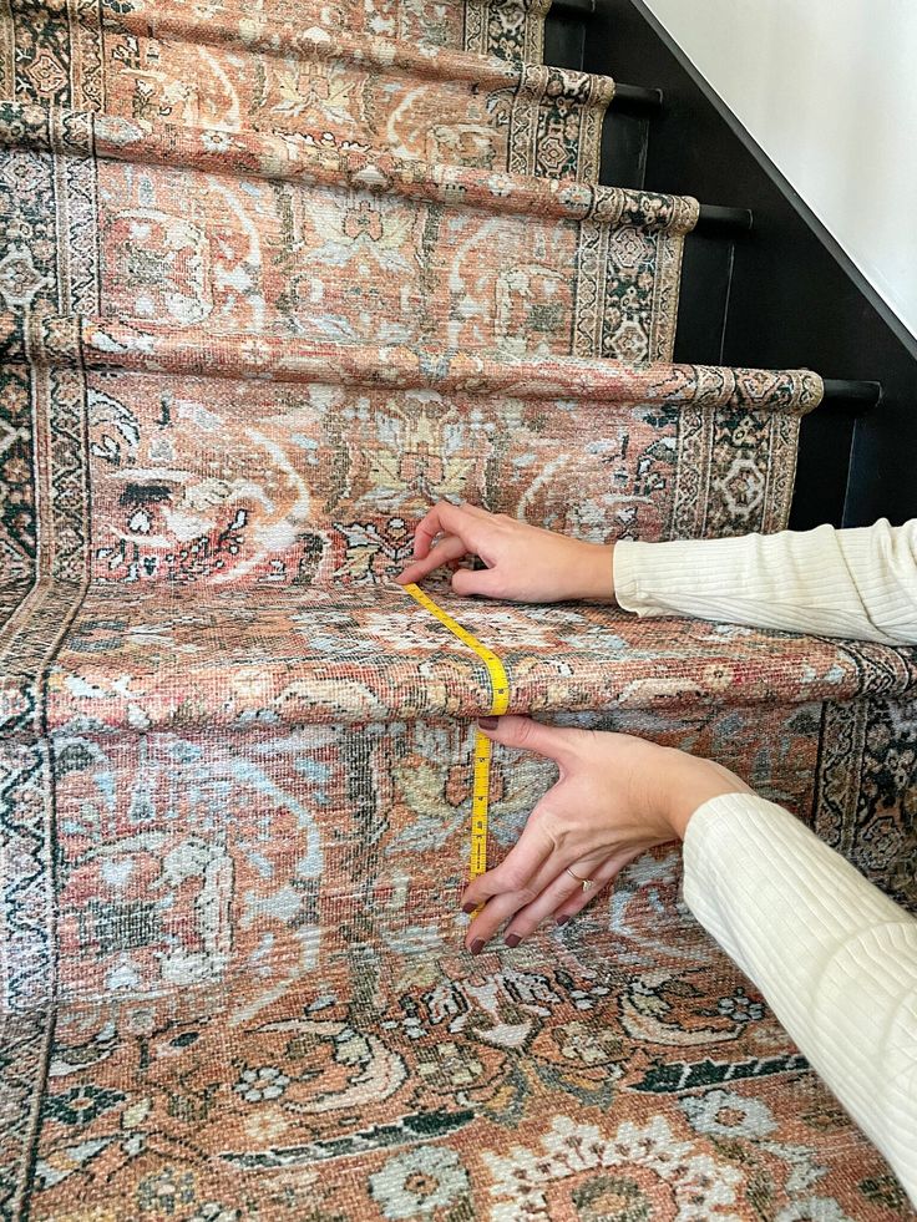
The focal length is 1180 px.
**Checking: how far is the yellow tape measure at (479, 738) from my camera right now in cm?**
79.5 centimetres.

